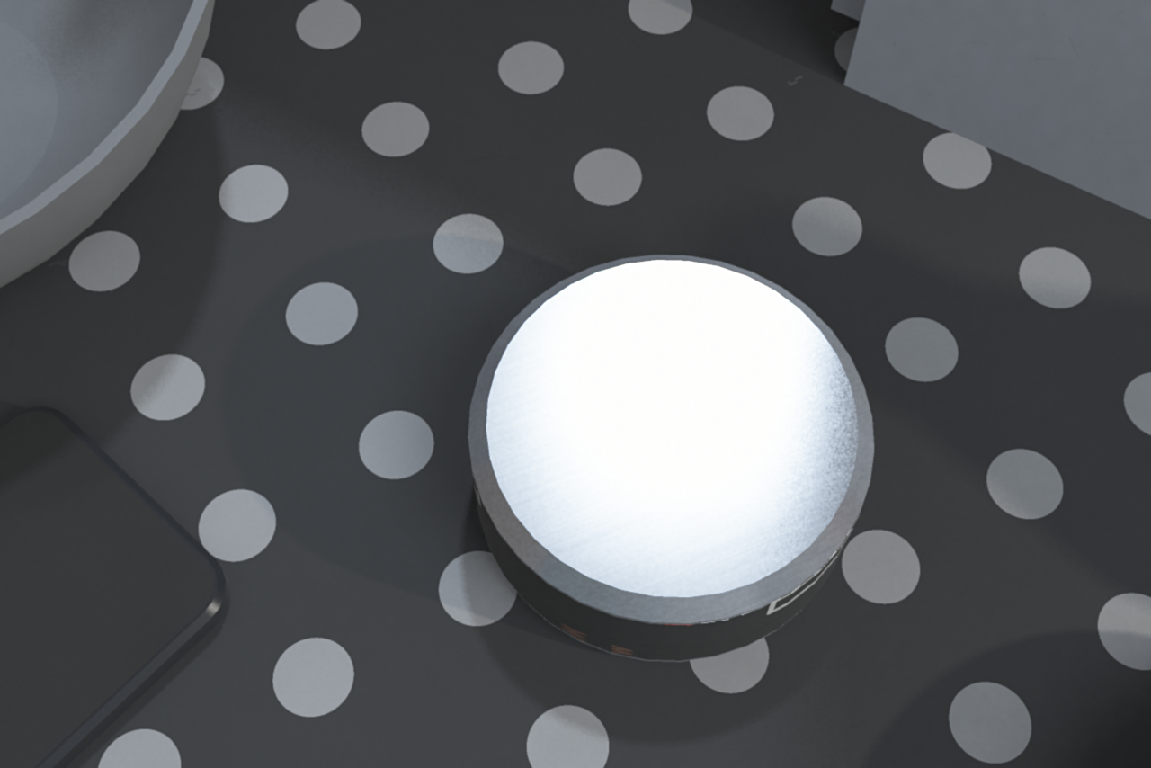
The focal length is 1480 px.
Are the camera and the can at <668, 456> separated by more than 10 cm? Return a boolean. True
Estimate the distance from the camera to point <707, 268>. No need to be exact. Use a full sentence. The distance between the lens and point <707, 268> is 32 cm.
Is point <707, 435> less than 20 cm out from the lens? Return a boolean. False
